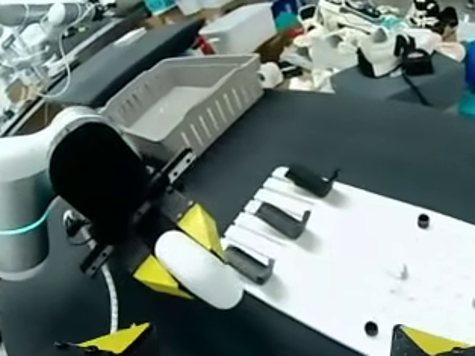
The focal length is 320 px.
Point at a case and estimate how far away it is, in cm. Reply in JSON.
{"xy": [201, 271], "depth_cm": 16.1}
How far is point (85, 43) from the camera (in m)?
3.055
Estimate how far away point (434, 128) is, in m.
0.384
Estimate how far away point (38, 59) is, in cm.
143.9
